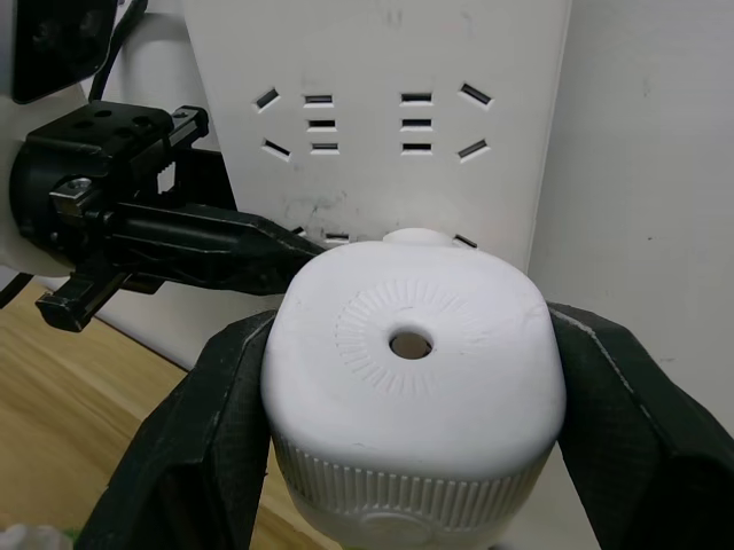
the mosquito repellent heater near (413,361) camera depth - 0.080 m
point (329,93) depth estimate - 0.114 m
point (180,147) compared to point (332,135), nearer - Point (332,135)
depth reading for point (554,45) - 0.094 m
Distance (point (385,95), the mosquito repellent heater near (413,361)) - 0.068 m
